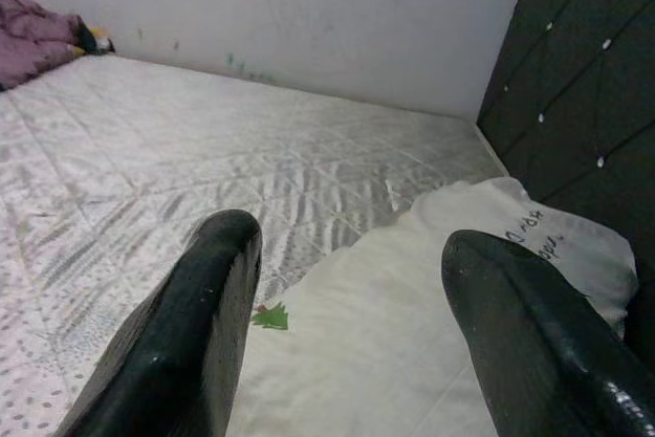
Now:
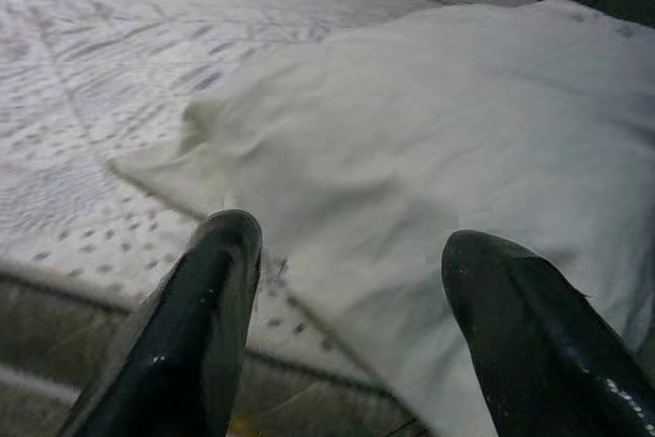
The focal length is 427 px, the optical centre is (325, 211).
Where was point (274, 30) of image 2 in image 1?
[241, 189]
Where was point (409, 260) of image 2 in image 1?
out of view
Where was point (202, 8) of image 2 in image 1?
[172, 169]
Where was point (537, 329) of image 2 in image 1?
on the gripper
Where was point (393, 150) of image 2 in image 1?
out of view
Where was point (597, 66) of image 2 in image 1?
hidden
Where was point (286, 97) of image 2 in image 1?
[259, 411]
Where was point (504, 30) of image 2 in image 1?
[444, 307]
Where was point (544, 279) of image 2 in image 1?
on the gripper
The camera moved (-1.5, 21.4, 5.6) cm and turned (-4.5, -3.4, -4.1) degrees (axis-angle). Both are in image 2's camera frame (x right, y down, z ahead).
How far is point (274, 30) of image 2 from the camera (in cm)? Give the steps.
In image 1: (241, 189)
Lens distortion: small
With the camera's turn undone = (241, 189) rotated by (4.5, 3.4, 4.1) degrees = (269, 151)
Disparity in y = 151 − 30 = 121 px
Pixels from centre = 151 − 211 = -60 px
Depth = (focal length × move down − pixels from centre × move ahead) / disparity = (427 × 21.4 − (-60) × 5.6) / 121 = (9137.8 − (-336)) / 121 = 9473.8 / 121 = 78.3 cm
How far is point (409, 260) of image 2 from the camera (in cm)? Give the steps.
In image 1: out of view, so can't triangulate
Estimated depth ≈ 23.2 cm
